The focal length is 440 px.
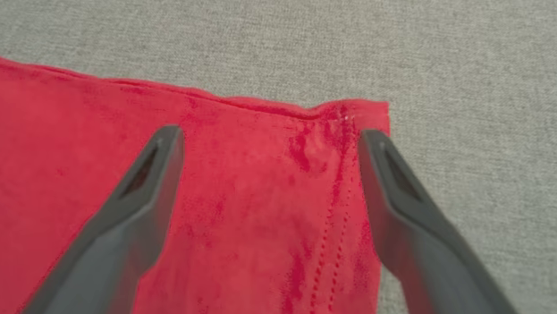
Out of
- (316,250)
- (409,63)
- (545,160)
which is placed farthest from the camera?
(409,63)

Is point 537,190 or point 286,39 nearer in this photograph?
point 537,190

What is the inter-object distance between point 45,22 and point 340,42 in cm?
13.5

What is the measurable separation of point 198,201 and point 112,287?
0.240 ft

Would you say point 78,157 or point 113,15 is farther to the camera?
point 113,15

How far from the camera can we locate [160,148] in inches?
3.85

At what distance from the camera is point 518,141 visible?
0.550ft

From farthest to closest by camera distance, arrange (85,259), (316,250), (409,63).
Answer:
(409,63) → (316,250) → (85,259)

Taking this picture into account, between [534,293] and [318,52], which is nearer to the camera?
[534,293]

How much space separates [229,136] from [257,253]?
0.142ft

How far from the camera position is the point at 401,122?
0.556ft

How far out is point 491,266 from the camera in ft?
0.469

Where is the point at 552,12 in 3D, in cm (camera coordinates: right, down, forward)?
(13.4, -7.1, 21.2)

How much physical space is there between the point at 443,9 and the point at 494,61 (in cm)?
3.8

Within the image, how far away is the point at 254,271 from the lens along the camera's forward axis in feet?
0.445

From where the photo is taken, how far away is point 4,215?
5.52 inches

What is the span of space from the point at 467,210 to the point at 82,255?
12.3 centimetres

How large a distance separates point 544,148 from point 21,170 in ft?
0.619

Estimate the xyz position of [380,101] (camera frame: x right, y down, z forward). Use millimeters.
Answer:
(40, -22, 174)

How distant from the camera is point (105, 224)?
8.0cm

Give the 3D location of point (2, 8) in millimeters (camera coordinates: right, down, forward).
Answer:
(-133, -70, 195)

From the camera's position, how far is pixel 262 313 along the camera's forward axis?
0.130 m

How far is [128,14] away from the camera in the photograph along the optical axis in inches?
7.69
